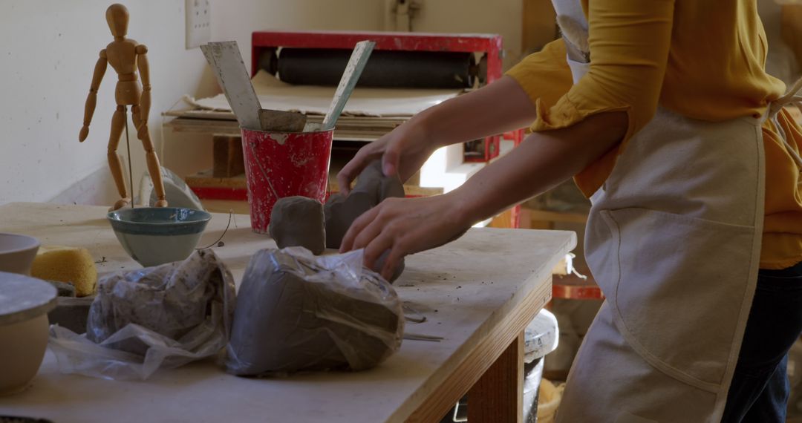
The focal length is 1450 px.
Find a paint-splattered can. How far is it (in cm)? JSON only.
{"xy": [284, 169], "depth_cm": 234.5}
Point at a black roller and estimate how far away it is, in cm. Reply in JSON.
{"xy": [379, 67], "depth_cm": 330.8}
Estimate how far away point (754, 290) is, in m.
1.920
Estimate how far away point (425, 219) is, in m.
1.911
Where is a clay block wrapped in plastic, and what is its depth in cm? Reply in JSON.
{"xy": [152, 320], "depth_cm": 175.9}
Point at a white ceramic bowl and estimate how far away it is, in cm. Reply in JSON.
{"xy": [159, 232], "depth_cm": 208.0}
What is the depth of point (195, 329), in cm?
176.6
